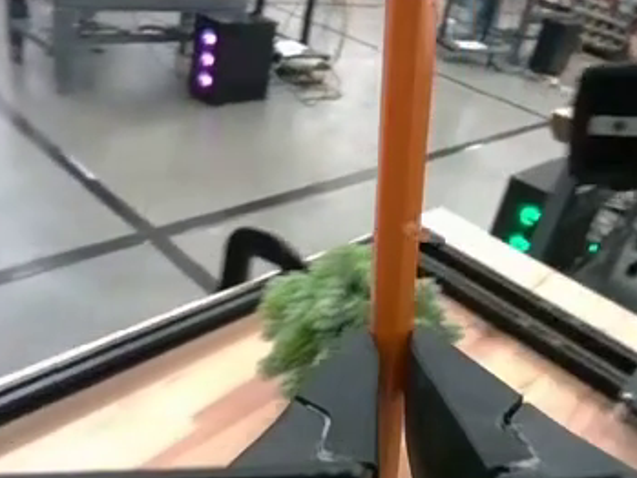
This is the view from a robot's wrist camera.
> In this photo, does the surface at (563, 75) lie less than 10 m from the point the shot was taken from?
yes
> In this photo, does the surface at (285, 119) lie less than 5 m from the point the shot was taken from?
yes
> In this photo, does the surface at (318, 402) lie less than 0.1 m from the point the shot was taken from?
yes
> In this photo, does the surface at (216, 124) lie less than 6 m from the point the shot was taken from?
yes
